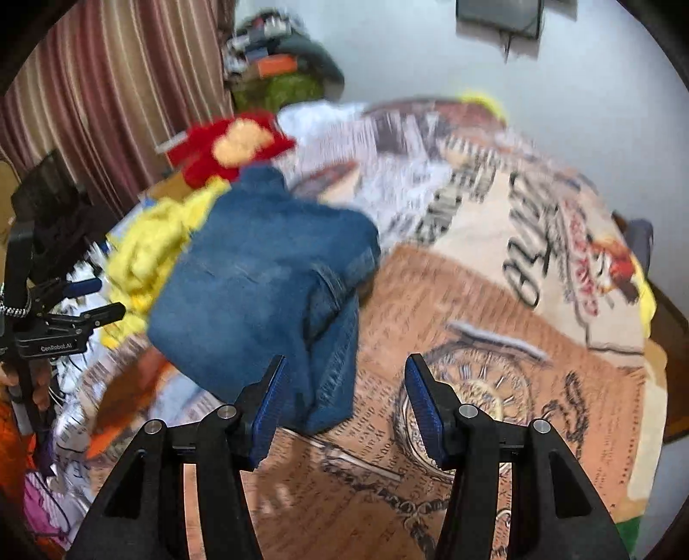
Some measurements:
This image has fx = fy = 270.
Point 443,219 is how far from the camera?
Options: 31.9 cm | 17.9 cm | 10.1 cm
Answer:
31.9 cm
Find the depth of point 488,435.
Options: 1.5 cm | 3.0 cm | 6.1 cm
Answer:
6.1 cm
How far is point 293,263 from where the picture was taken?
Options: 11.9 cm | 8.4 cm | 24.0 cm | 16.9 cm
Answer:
24.0 cm
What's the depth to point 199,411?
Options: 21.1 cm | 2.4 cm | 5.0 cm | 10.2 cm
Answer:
21.1 cm
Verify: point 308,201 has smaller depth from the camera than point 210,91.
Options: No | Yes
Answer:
Yes
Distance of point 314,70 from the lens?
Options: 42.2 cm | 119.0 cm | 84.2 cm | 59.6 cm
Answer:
119.0 cm
